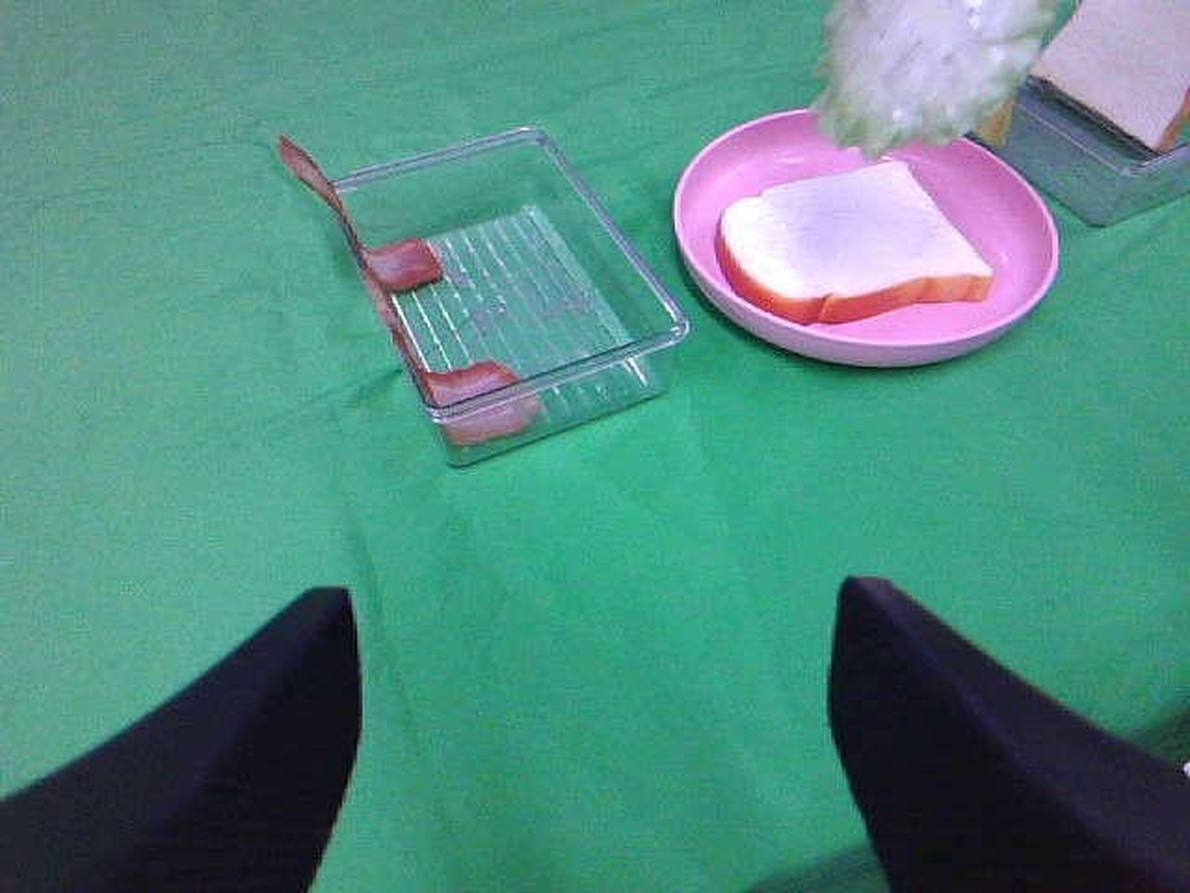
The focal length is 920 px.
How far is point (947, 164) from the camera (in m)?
0.566
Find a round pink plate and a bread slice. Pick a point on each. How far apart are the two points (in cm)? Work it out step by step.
Round pink plate: at (977, 190), depth: about 55.5 cm
Bread slice: at (848, 246), depth: about 50.8 cm
Offset across the image: about 9.8 cm
Depth offset = 55.5 - 50.8 = 4.7 cm
Distance = sqrt(offset across the image^2 + depth offset^2) = sqrt(9.8^2 + 4.7^2) = 10.9 cm
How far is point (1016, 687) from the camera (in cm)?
9.0
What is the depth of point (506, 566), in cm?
40.7
